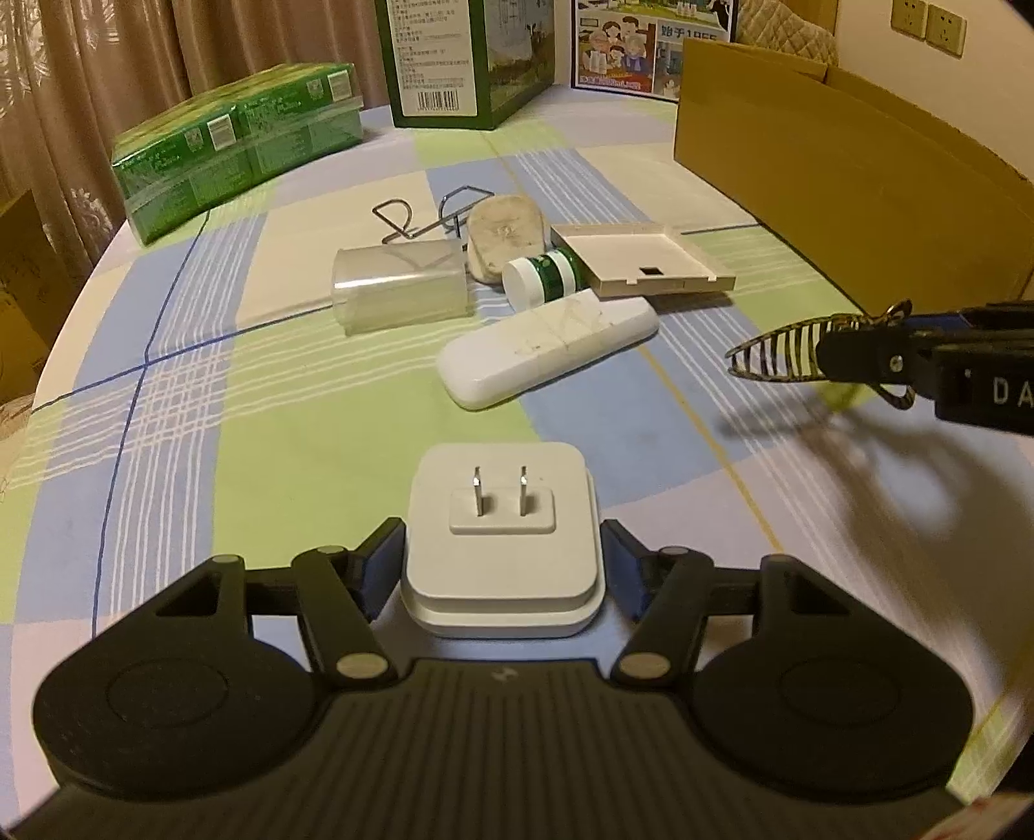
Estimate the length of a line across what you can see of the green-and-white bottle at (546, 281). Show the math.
Real size ≈ 2.6 cm
Opposite edges: (538, 255), (553, 301)
Apparent size = √((553 − 538)² + (301 − 255)²) = 48 px
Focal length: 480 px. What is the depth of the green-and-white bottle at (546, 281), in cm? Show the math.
Distance = focal length × real size / apparent size = 480 × 2.6 / 48 = 26.0 cm
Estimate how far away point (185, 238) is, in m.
0.36
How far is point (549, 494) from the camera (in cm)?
13.9
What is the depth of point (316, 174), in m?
0.41
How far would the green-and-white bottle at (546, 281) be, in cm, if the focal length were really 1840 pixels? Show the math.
Distance = focal length × real size / apparent size = 1840 × 2.6 / 48 = 99.7 cm
